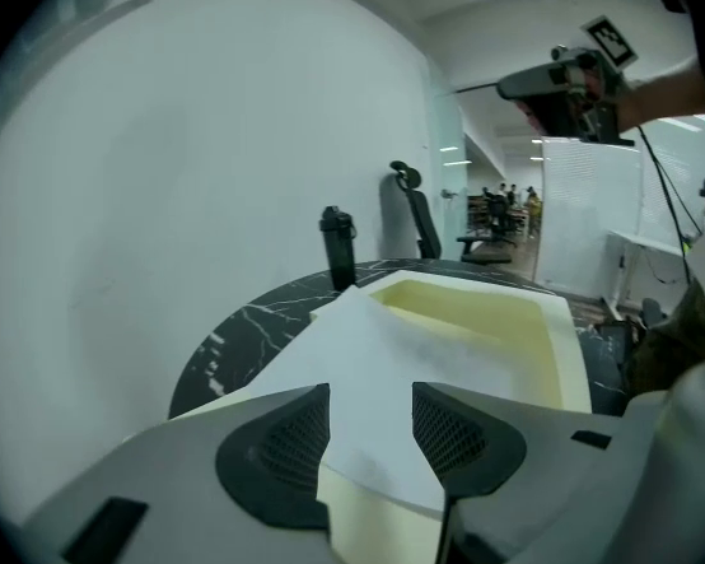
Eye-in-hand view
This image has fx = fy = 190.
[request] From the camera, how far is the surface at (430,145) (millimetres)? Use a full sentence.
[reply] The surface at (430,145) lies at roughly 1441 millimetres from the camera.
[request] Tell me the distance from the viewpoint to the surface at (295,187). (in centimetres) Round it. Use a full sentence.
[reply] Measured from the camera, the surface at (295,187) is 76 centimetres away.
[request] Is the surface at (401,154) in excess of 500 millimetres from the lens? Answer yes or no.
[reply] yes
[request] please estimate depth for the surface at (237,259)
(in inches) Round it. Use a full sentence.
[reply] The surface at (237,259) is at a depth of 26 inches.
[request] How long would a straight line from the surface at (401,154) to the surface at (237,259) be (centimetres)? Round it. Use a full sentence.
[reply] Going straight from the surface at (401,154) to the surface at (237,259) covers 123 centimetres.
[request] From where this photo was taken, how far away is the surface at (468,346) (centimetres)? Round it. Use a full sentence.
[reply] The surface at (468,346) is at a depth of 24 centimetres.
